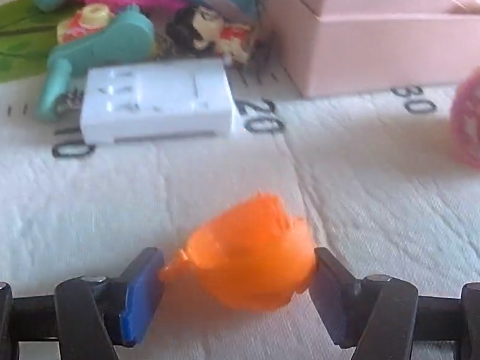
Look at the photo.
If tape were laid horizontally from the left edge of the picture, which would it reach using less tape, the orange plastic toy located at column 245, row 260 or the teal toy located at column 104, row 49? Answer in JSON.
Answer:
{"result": "the teal toy"}
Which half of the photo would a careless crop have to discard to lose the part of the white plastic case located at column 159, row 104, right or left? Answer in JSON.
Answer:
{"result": "left"}
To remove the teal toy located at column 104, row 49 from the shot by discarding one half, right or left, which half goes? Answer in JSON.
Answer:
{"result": "left"}
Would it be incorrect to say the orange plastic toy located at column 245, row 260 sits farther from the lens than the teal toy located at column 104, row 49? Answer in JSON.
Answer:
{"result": "yes"}
